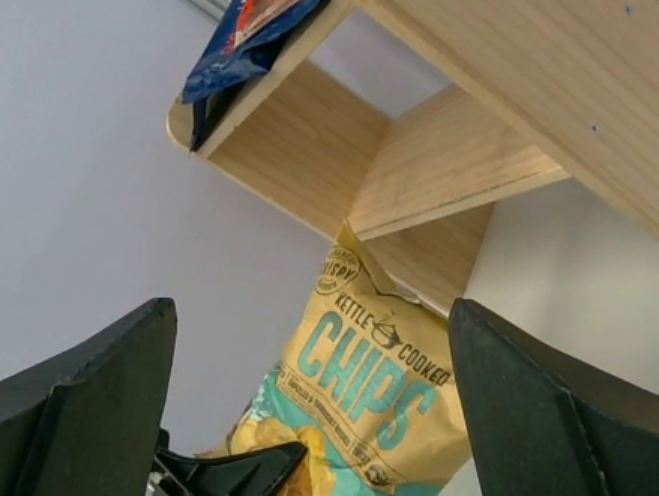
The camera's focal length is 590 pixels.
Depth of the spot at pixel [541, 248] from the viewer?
About 30.1 inches

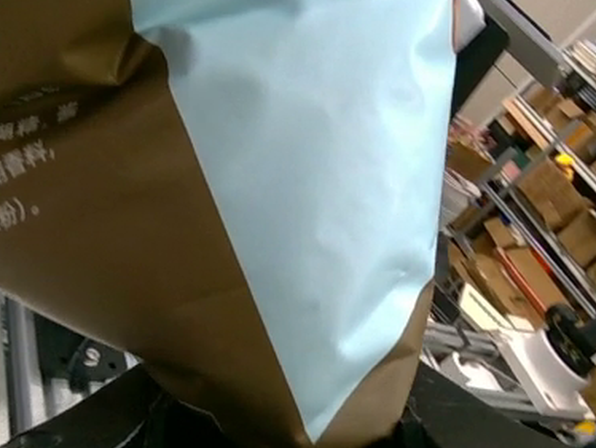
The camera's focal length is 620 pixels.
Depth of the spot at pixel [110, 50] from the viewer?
About 3.0 inches

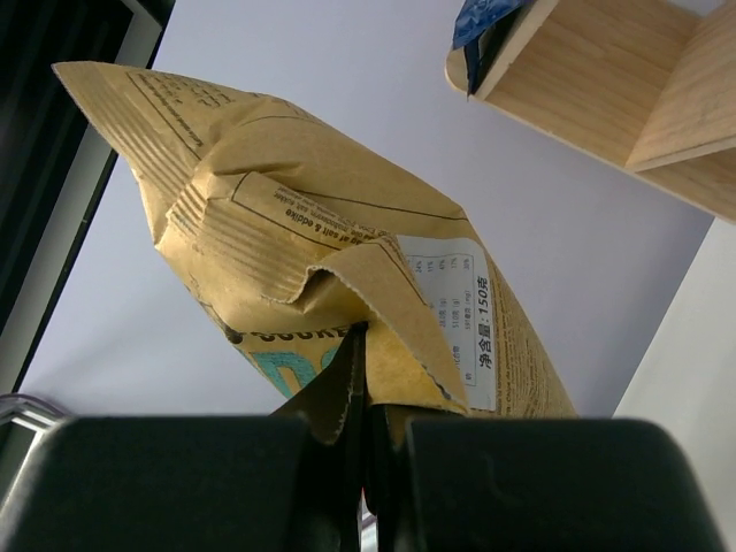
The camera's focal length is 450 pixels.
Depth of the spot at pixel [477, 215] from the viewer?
About 29.1 inches

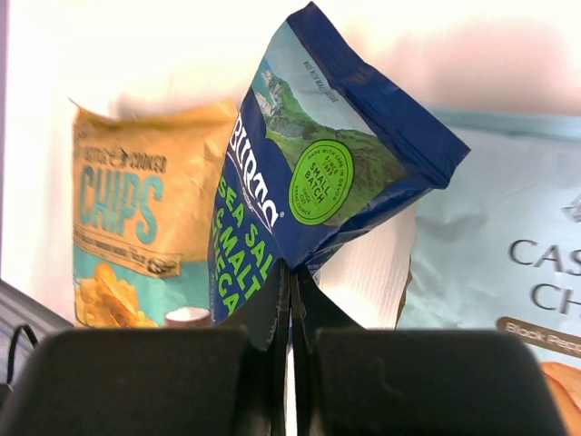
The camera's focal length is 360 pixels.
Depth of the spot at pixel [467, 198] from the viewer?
About 6.6 inches

